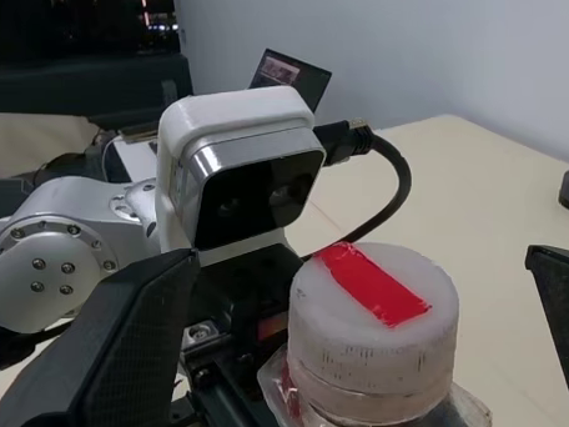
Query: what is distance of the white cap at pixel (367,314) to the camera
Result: 10.1 cm
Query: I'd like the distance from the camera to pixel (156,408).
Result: 7.8 cm
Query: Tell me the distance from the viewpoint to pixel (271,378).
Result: 13.9 cm
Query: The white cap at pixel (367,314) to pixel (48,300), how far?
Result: 18.0 cm
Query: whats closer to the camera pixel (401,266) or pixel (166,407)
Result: pixel (166,407)
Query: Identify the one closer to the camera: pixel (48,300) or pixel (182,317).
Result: pixel (182,317)
